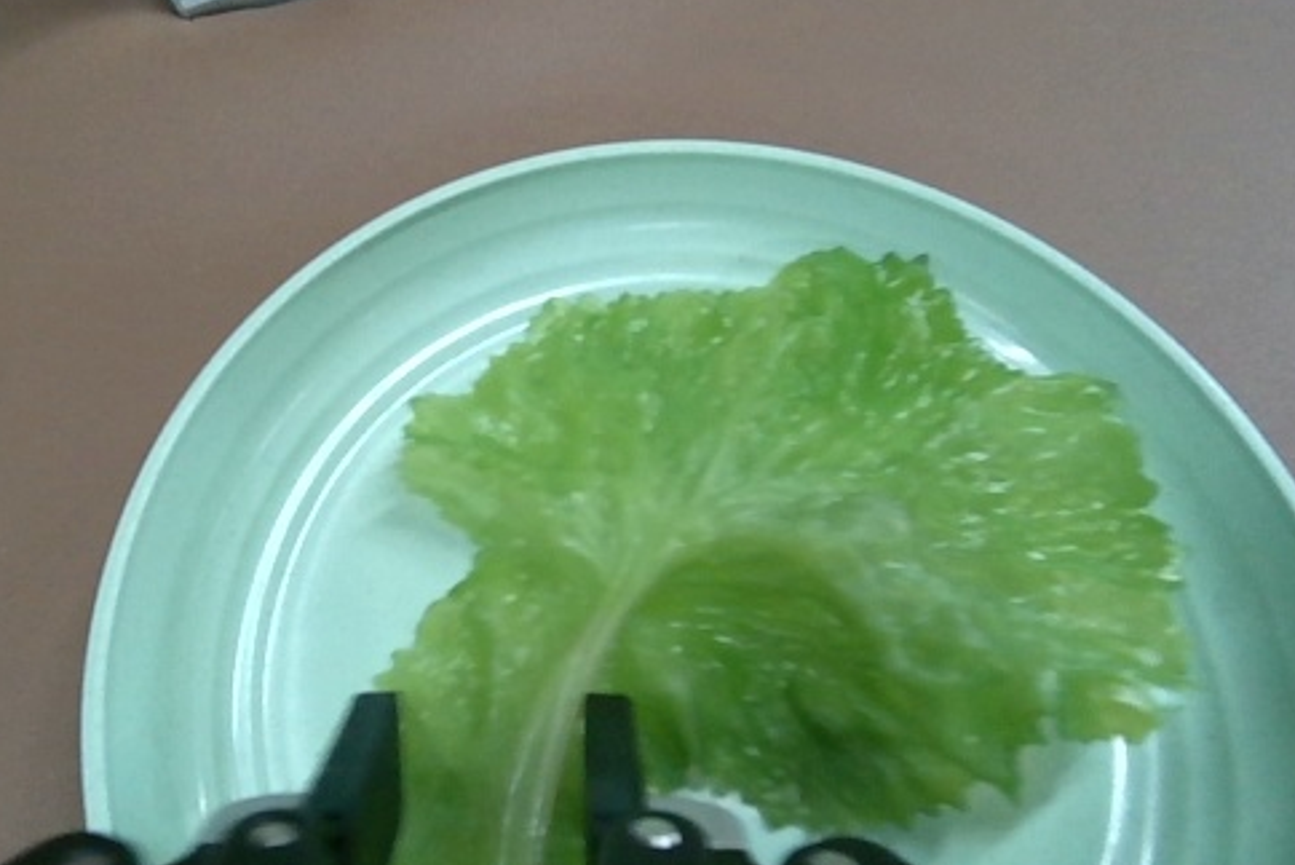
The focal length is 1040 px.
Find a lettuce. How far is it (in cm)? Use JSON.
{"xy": [812, 528], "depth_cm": 16.3}
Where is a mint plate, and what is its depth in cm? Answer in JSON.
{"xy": [330, 459], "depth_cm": 19.3}
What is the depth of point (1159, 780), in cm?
16.8
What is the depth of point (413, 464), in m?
0.189
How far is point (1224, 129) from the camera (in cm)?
25.7
